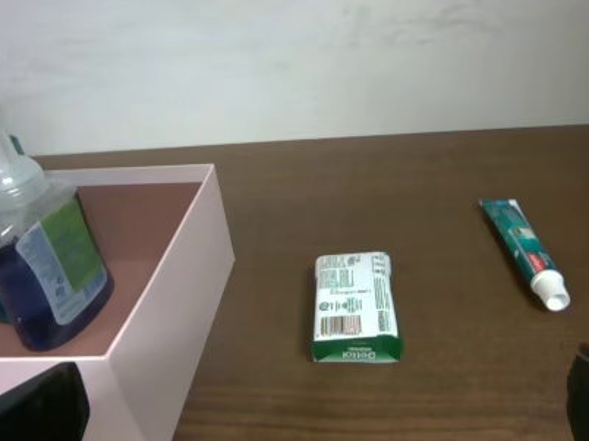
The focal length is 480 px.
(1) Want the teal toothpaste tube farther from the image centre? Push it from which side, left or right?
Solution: left
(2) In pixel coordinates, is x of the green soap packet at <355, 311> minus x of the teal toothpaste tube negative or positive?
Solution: negative
